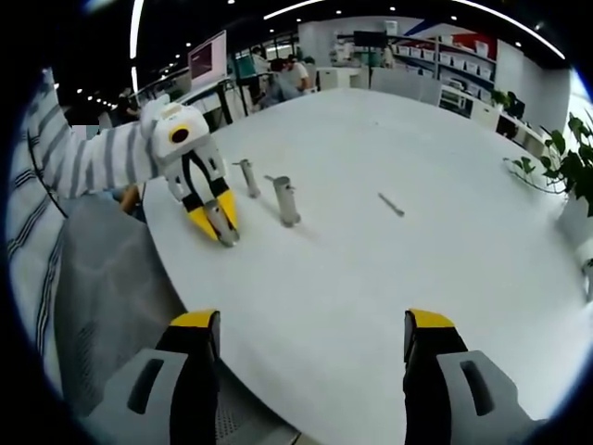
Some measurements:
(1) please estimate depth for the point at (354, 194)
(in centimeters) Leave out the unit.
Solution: 28.0
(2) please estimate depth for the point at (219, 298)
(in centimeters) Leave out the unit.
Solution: 19.1
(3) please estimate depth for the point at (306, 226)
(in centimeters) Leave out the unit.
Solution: 24.8
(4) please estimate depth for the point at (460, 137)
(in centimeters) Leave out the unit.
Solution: 42.7
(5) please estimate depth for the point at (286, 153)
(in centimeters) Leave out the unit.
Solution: 38.9
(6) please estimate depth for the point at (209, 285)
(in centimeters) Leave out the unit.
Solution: 20.4
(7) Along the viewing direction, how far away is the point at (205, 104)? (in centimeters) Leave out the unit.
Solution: 154.7
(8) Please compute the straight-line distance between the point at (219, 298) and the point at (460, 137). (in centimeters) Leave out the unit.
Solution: 71.6
